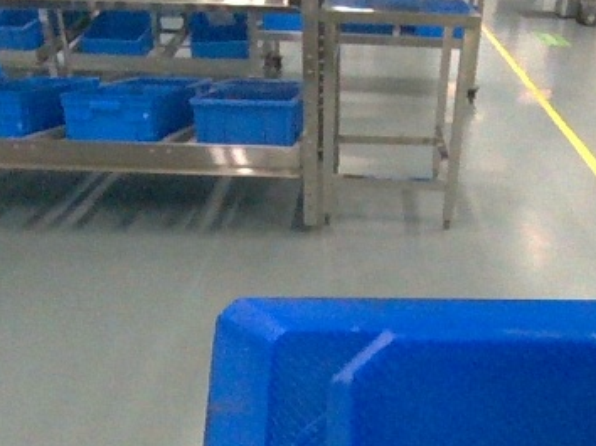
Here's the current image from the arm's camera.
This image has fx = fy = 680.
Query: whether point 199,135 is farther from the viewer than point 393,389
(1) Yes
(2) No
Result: 1
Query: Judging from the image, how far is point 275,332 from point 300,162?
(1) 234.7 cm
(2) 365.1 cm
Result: 1
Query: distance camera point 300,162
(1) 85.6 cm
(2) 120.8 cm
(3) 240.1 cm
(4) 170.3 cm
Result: 3
